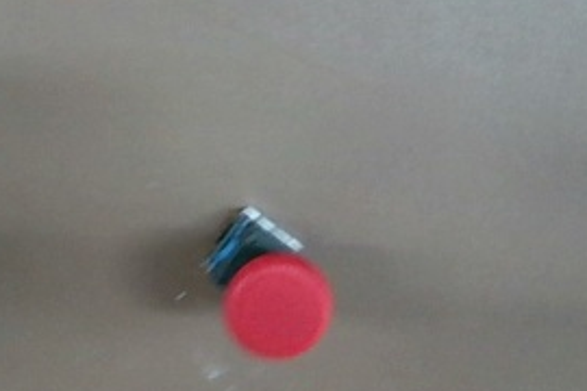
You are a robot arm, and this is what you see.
The red button is approximately 0.041 m in width.
